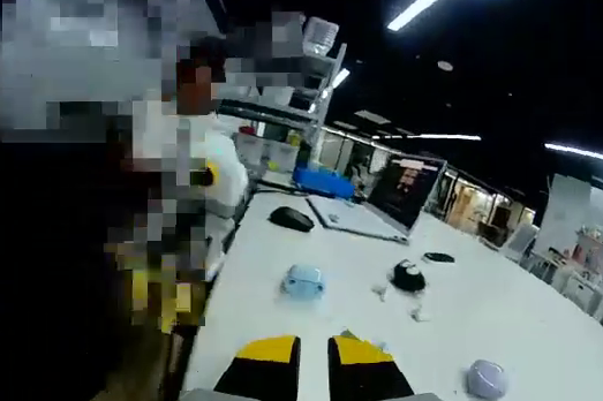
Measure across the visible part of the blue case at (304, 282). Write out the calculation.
True size ≈ 5.3 cm
Edges: (281, 282), (324, 282)
Size in the image = 324 - 281 = 43 px
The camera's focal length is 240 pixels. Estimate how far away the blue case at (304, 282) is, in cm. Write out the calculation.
Distance = focal length * true size / size in the image = 240 * 5.3 / 43 = 29.6 cm
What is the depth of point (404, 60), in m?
2.76
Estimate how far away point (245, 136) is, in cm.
209.8
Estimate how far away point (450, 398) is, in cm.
16.2
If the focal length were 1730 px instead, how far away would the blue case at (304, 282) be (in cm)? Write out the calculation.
Distance = focal length * true size / size in the image = 1730 * 5.3 / 43 = 213.2 cm
